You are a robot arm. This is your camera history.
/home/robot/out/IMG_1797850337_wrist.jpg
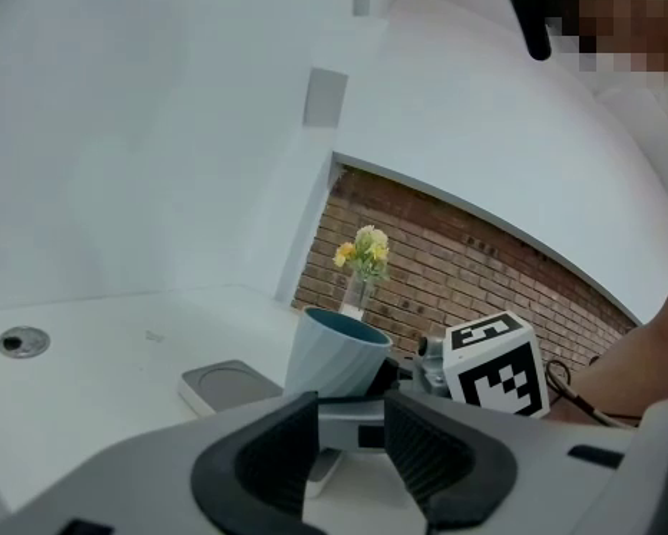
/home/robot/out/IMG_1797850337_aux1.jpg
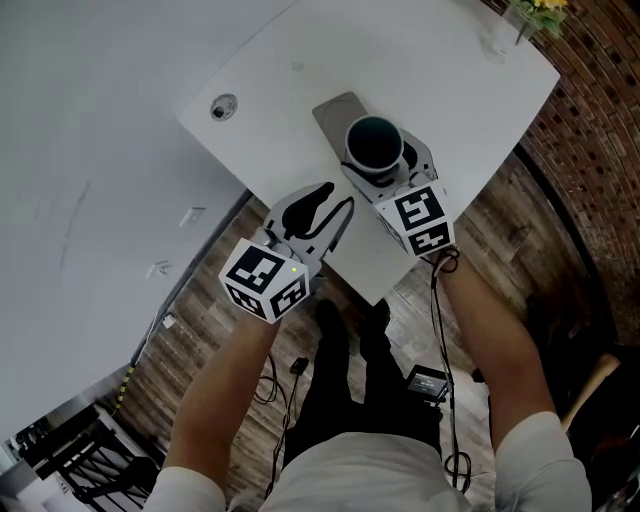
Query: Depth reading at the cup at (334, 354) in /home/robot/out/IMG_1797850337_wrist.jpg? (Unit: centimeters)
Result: 13.8 centimetres
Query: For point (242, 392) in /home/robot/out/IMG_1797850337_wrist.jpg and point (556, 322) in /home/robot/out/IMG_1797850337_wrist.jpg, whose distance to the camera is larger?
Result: point (556, 322) in /home/robot/out/IMG_1797850337_wrist.jpg
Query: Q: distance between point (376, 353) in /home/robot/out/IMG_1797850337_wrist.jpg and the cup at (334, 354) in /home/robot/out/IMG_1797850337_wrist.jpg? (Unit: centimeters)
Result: 3.0 centimetres
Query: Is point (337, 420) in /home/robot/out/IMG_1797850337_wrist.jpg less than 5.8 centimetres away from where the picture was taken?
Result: no
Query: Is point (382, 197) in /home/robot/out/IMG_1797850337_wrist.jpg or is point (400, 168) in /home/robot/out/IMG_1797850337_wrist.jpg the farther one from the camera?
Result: point (382, 197) in /home/robot/out/IMG_1797850337_wrist.jpg
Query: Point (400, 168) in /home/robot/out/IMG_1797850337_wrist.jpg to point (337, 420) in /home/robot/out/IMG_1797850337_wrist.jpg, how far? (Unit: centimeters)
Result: 91.2 centimetres
